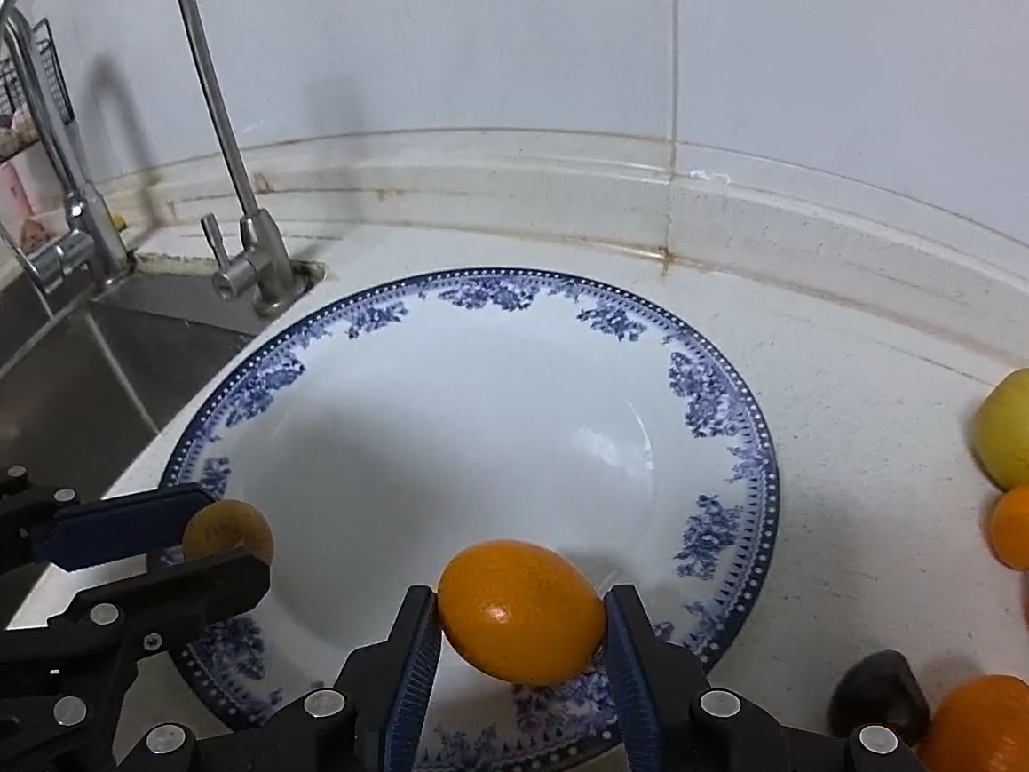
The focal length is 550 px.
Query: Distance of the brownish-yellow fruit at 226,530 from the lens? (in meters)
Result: About 0.132 m
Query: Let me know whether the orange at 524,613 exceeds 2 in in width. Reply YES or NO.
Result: NO
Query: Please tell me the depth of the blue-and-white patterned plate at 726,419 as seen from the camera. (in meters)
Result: About 0.175 m
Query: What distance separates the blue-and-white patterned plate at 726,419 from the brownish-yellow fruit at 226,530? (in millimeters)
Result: About 158 mm
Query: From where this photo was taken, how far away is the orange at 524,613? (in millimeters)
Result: About 105 mm
